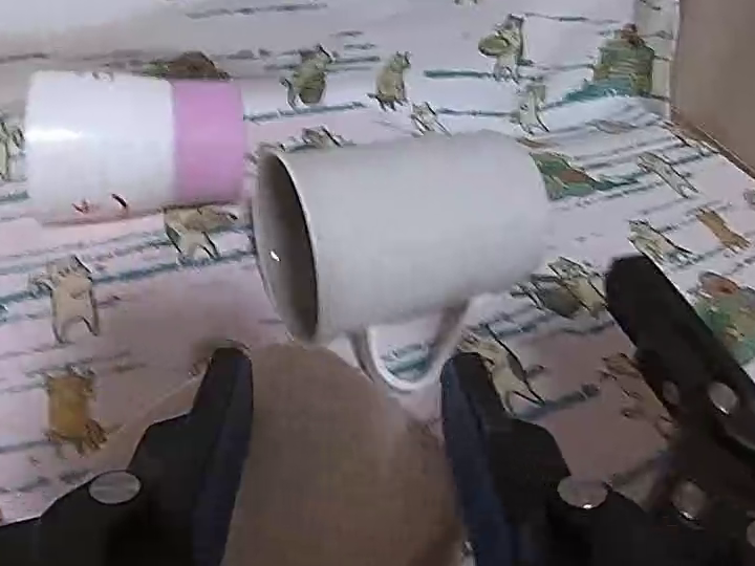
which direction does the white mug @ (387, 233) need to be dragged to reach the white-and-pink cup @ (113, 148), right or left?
left

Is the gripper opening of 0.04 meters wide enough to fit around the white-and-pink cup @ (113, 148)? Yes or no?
no

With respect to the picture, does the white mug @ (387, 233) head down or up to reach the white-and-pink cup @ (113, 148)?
up

